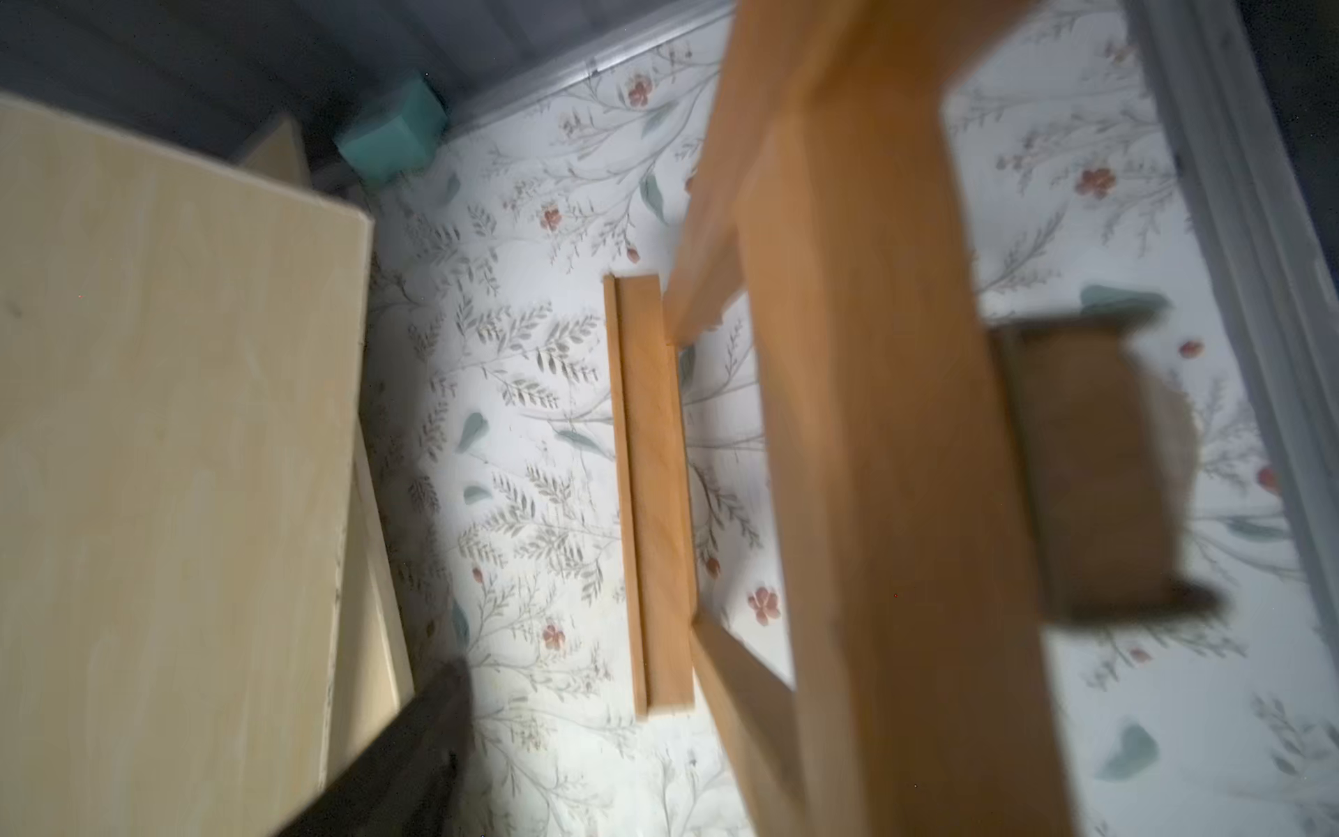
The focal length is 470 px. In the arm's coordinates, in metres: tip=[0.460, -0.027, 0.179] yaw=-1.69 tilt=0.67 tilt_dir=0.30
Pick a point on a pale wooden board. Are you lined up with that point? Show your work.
Pale wooden board: pixel (183, 280)
Where the gripper would land if lowered vertically: (747, 559)
Gap right in the picture ≈ -0.186 m
Gap up in the picture ≈ 0.106 m
Picture right, in the arm's axes = (cos(yaw), sin(yaw)) = (cos(-1.69), sin(-1.69)) = (-0.119, -0.993)
Picture up, in the arm's axes = (-sin(yaw), cos(yaw)) = (0.993, -0.119)
Move = gap right × picture right + gap up × picture up = -0.186 × (-0.119, -0.993) + 0.106 × (0.993, -0.119) = (0.127, 0.172) m
Target = tip + move = (0.460, -0.027) + (0.127, 0.172) = (0.587, 0.145) m
Length of the move = √(0.127² + 0.172²) = 0.214 m
Lined up (within 0.02 m)? 0.214 ≥ 0.02, so no
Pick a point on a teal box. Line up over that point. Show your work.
Teal box: pixel (388, 144)
Where the gripper would land if lowered vertically: (747, 559)
Gap right in the picture ≈ -0.238 m
Gap up in the picture ≈ 0.256 m
Picture right, in the arm's axes = (cos(yaw), sin(yaw)) = (cos(-1.69), sin(-1.69)) = (-0.119, -0.993)
Picture up, in the arm's axes = (-sin(yaw), cos(yaw)) = (0.993, -0.119)
Move = gap right × picture right + gap up × picture up = -0.238 × (-0.119, -0.993) + 0.256 × (0.993, -0.119) = (0.283, 0.206) m
Target = tip + move = (0.460, -0.027) + (0.283, 0.206) = (0.743, 0.179) m
Length of the move = √(0.283² + 0.206²) = 0.350 m
Lined up already (within 0.02 m)? 0.350 ≥ 0.02, so no
